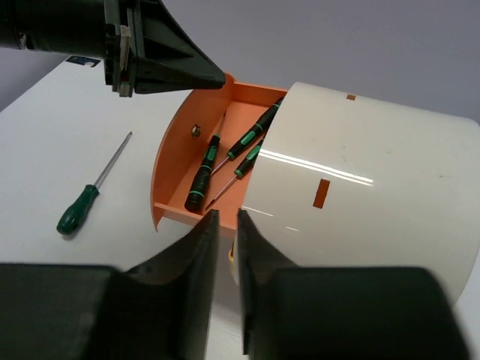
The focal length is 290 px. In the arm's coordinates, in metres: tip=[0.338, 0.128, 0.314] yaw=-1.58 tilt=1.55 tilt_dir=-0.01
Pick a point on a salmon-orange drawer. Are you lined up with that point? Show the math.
Salmon-orange drawer: pixel (244, 101)
Where the gripper would land, going straight down: (258, 335)
Gap right in the image ~ -0.001 m
Gap up in the image ~ 0.238 m
Image right, in the arm's axes = (cos(yaw), sin(yaw)) = (cos(-1.58), sin(-1.58)) = (-0.009, -1.000)
Image up, in the arm's axes = (-sin(yaw), cos(yaw)) = (1.000, -0.009)
Move = gap right * image right + gap up * image up = -0.001 * (-0.009, -1.000) + 0.238 * (1.000, -0.009) = (0.238, -0.001) m
New position = tip + move = (0.338, 0.128) + (0.238, -0.001) = (0.576, 0.127) m
Distance to move = sqrt(0.238**2 + (-0.001)**2) = 0.238 m
Lined up (within 0.02 m)? 0.238 >= 0.02, so no
